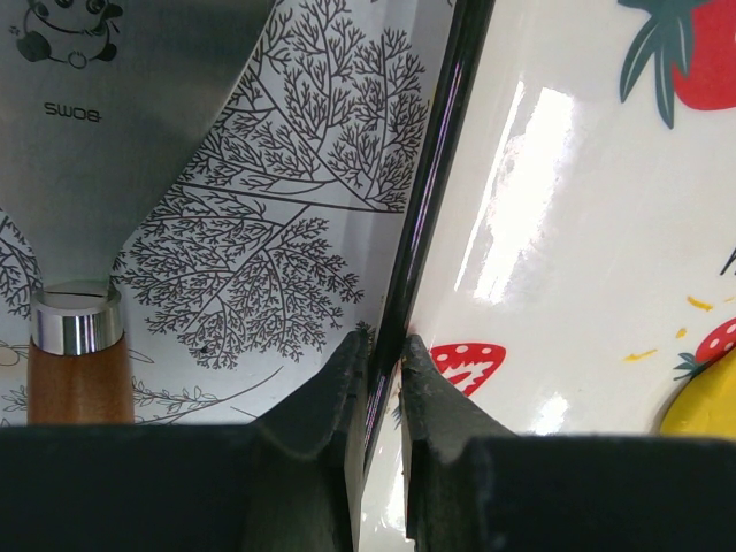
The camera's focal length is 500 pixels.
<question>What depth does the camera see the spot at (257,237) at?</question>
<answer>Approx. 13.8 centimetres</answer>
<question>How far does the spot at (696,288) lie from the point of view of this shot?</question>
<answer>Approx. 17.0 centimetres</answer>
<question>Check whether the distance from the camera to the spot at (193,469) exceeds 1 centimetre. True or false?</question>
<answer>True</answer>
